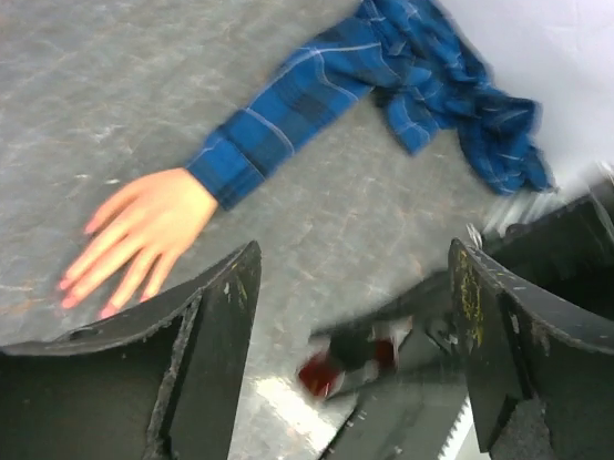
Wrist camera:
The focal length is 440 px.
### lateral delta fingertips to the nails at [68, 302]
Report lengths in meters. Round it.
left 0.26 meters

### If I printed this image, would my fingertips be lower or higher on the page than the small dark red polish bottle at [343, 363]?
higher

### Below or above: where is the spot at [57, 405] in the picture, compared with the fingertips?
below

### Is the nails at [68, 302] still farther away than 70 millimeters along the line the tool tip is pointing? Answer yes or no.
yes

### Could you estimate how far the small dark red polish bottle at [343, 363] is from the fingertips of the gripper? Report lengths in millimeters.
~47 millimeters

